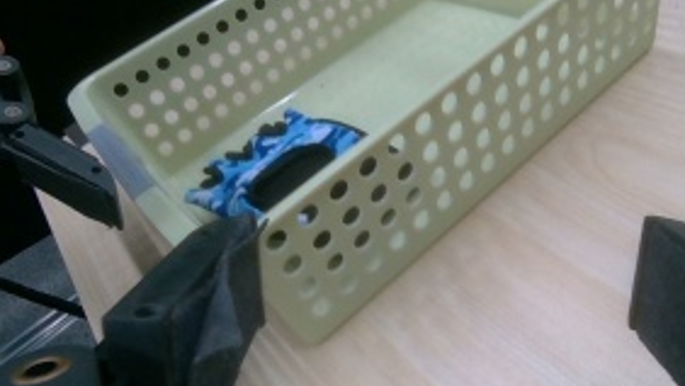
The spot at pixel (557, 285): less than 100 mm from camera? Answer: no
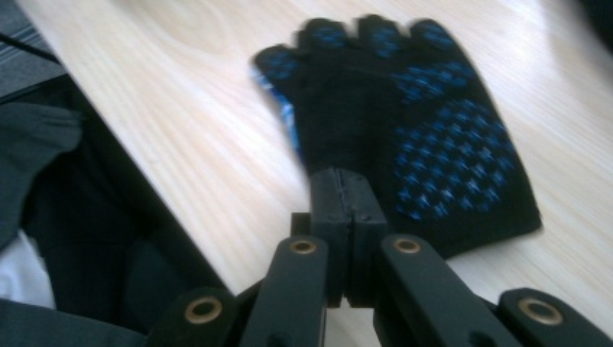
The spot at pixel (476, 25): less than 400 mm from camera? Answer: yes
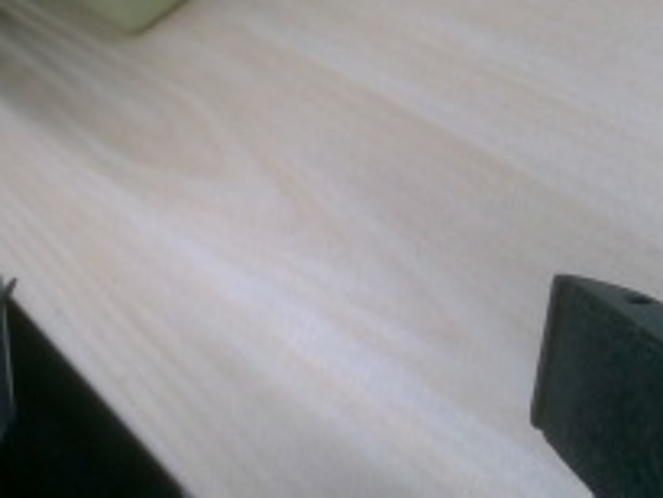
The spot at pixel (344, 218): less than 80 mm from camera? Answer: no
